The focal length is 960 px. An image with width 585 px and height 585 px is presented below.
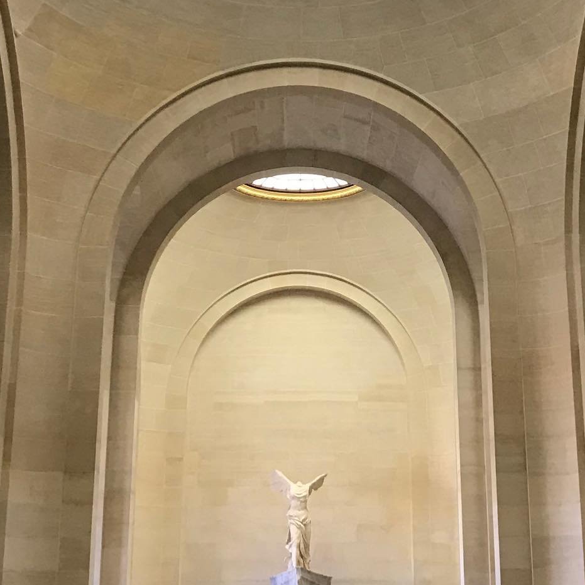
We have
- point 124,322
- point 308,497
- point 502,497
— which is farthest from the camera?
point 308,497

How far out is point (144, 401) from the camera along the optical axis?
18.5 m

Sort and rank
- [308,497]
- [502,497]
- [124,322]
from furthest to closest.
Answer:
[308,497], [124,322], [502,497]

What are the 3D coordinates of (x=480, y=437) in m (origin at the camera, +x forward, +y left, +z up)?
(12.77, -2.52, -1.94)

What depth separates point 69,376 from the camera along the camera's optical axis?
35.7ft

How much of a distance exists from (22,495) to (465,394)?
583 cm

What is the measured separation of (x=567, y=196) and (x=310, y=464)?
978 centimetres

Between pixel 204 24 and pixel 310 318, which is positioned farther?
pixel 310 318

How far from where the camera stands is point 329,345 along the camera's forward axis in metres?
19.7

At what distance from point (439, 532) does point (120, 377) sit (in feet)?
25.9

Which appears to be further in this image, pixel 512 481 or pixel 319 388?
pixel 319 388

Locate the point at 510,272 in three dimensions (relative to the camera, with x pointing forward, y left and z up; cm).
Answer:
(1121, -256, 24)

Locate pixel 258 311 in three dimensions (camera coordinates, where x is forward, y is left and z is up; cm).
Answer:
(1977, 70, -40)

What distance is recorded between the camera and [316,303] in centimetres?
1985

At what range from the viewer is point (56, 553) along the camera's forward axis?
10.5m

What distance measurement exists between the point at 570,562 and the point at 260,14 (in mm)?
7265

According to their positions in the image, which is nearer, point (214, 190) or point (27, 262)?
point (27, 262)

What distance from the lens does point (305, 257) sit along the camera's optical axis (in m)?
19.4

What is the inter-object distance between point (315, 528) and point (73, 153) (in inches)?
401

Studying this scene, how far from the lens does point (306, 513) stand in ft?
58.8

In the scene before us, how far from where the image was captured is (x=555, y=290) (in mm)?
10896

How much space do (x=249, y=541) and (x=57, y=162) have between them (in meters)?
9.98

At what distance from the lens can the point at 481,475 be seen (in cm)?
1267
